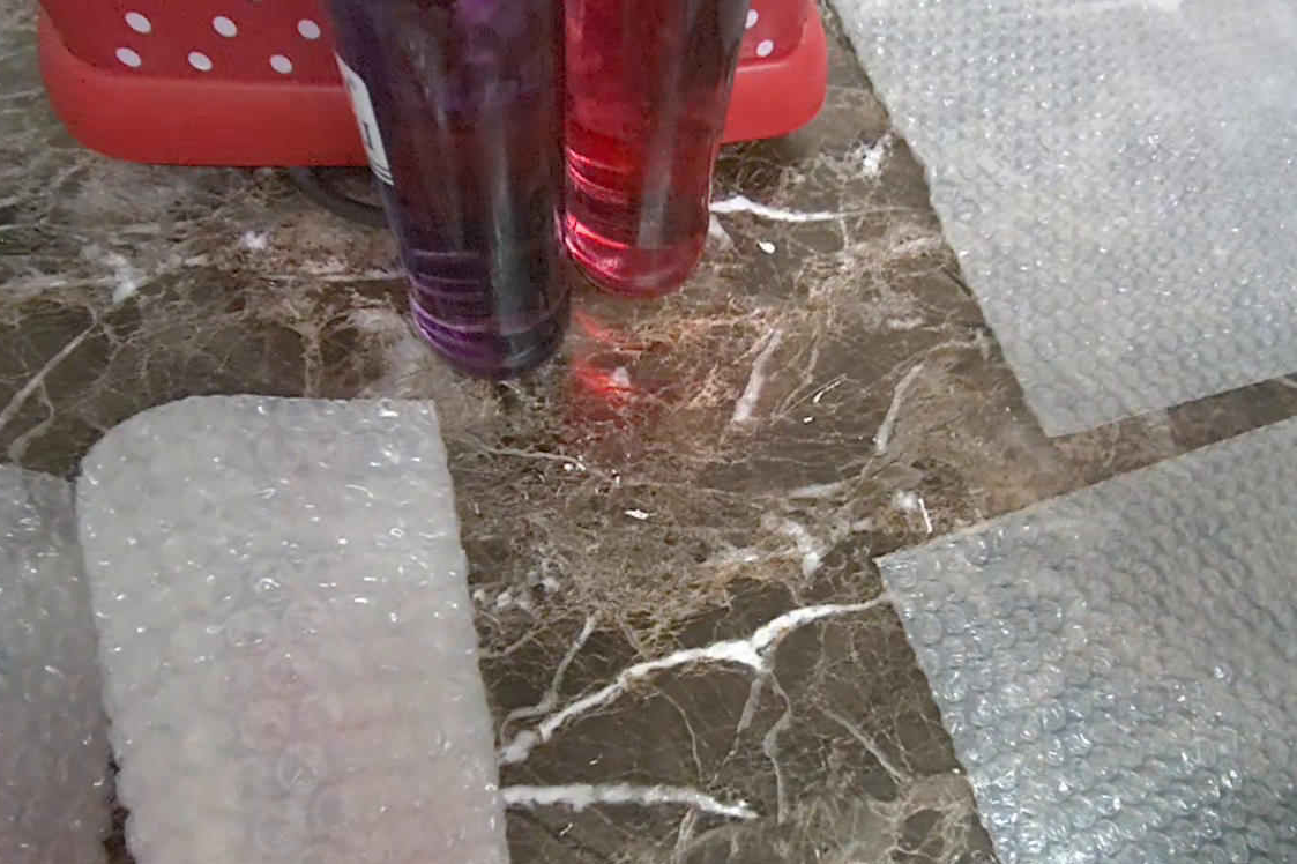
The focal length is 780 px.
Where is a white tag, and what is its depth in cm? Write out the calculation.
Location: (364, 114)
Edge pixels: (351, 69), (384, 182)
Size in the image = √((384 − 351)² + (182 − 69)²) = 118 px
True size ≈ 2.7 cm
Depth = focal length × true size ÷ size in the image = 780 × 2.7 ÷ 118 = 17.8 cm
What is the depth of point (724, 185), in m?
0.32
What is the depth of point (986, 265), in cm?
32.2
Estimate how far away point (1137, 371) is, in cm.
31.3
